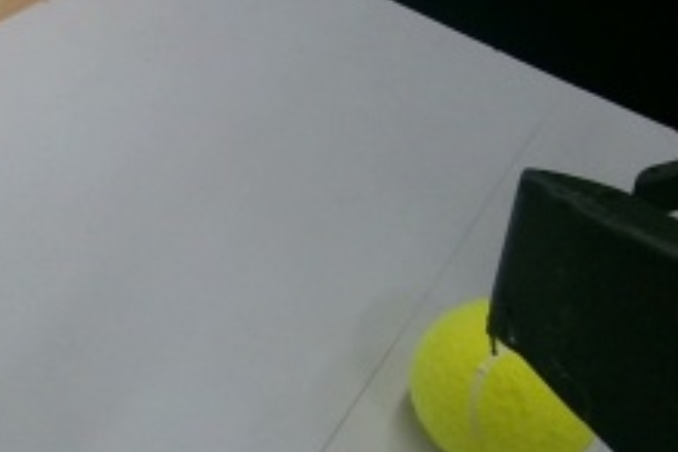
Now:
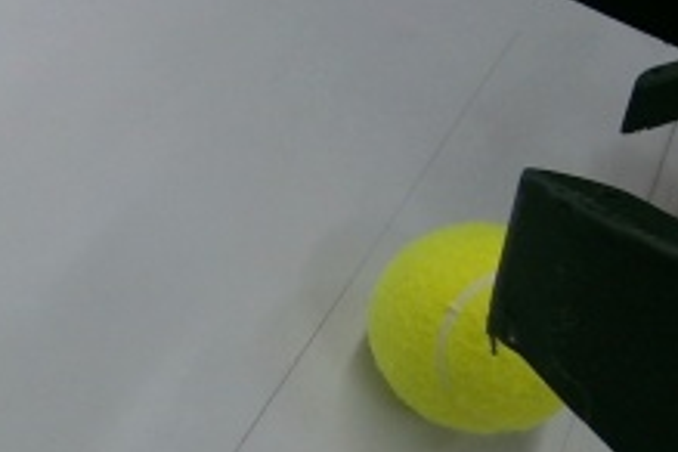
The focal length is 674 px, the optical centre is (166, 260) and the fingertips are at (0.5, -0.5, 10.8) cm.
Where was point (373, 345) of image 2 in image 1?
[414, 400]
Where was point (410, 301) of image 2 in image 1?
[445, 363]
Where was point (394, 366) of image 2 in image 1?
[433, 418]
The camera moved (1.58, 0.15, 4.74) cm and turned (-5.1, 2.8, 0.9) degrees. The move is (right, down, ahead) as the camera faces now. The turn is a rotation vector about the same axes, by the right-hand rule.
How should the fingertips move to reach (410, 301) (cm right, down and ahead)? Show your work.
In image 1: (445, 363)
Lens distortion: small
With the camera's turn undone = (445, 363) rotated by (5.1, -2.8, -0.9) degrees = (406, 297)
Shift in x = 406 - 410 = -4 px, too small to triangulate
Depth by eye ≈ 20.1 cm
Right of the camera = (x - centre x) * depth / focal length = (410 - 166) * 20.1 / 674 = 7.3 cm
Down from the camera = (y - centre y) * depth / focal length = (301 - 260) * 20.1 / 674 = 1.2 cm
Offset = (right, down, depth) - fingertips = (7.3, 1.2, 20.1) - (0.5, -0.5, 10.8) = (6.8, 1.7, 9.3) cm
Between the fingers? no
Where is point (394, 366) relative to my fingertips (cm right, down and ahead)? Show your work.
In image 1: (433, 418)
Lens distortion: small
With the camera's turn undone = (433, 418) rotated by (5.1, -2.8, -0.9) degrees = (394, 350)
Shift in y = 350 - 366 = -16 px
Pixels from centre = 350 - 260 = 90 px
Depth = (focal length * move down - pixels from centre * move ahead) / shift = (674 * 0.15 - 90 * 4.74) / (-16) = (101.1 - 426.6) / (-16) = -325.5 / (-16) = 20.3 cm
Right of the camera = (x - centre x) * depth / focal length = (394 - 166) * 20.3 / 674 = 6.9 cm
Down from the camera = (y - centre y) * depth / focal length = (366 - 260) * 20.3 / 674 = 3.2 cm
Offset = (right, down, depth) - fingertips = (6.9, 3.2, 20.3) - (0.5, -0.5, 10.8) = (6.4, 3.7, 9.5) cm
Between the fingers? no
